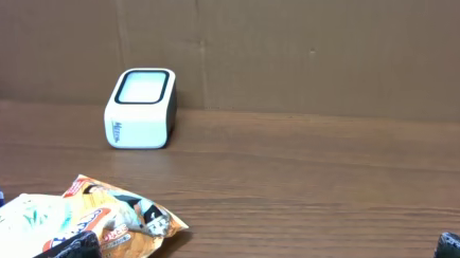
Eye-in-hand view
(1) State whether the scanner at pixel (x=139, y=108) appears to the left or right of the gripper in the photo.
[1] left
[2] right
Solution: 1
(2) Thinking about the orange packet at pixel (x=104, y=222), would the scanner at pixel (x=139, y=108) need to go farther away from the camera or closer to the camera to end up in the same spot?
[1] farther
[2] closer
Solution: 2
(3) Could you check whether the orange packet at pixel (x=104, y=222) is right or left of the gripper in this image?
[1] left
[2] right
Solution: 1
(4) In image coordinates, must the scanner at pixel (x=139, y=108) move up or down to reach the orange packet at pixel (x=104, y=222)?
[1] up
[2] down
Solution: 2
